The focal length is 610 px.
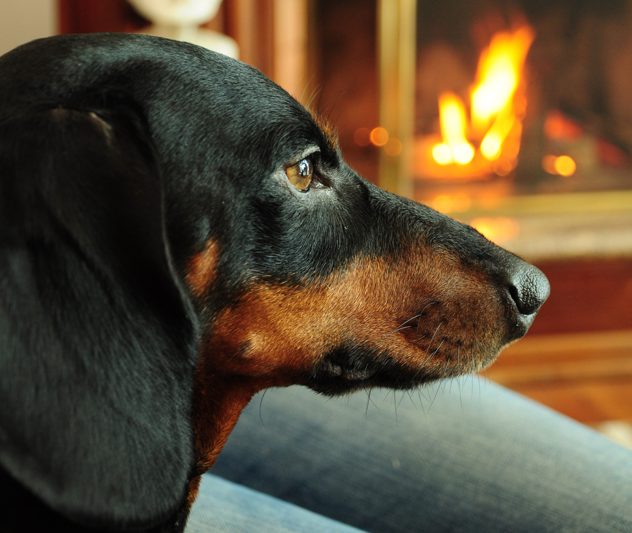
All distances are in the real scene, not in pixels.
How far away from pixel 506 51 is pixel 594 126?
54 centimetres

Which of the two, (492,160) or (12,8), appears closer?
(12,8)

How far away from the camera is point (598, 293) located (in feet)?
8.54

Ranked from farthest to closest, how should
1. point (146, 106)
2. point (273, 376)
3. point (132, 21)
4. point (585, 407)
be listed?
1. point (585, 407)
2. point (132, 21)
3. point (273, 376)
4. point (146, 106)

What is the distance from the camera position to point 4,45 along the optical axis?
6.88ft

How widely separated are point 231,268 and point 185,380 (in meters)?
0.14

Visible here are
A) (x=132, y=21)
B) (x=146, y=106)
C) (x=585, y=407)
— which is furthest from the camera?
(x=585, y=407)

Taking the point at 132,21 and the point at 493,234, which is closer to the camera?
the point at 132,21

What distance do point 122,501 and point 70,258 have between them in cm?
24

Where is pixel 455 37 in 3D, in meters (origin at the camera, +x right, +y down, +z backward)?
(0.58, -0.96, -2.56)

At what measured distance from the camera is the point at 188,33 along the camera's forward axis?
1940 mm

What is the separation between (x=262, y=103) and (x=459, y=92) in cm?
207

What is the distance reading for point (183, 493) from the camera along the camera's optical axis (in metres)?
0.65

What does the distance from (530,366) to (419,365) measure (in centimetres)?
190

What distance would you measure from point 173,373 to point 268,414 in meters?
0.53

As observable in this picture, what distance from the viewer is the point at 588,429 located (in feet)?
3.80

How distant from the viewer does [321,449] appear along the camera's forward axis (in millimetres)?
1098

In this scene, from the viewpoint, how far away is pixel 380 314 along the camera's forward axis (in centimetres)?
84

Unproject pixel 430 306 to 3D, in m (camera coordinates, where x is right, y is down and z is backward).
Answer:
(0.16, 0.06, -0.85)

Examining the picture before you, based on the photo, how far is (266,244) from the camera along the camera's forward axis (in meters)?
0.77

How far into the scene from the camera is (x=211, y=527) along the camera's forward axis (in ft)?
2.93

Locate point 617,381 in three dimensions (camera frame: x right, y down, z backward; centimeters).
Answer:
(129, 49, -263)

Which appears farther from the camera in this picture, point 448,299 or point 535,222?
point 535,222
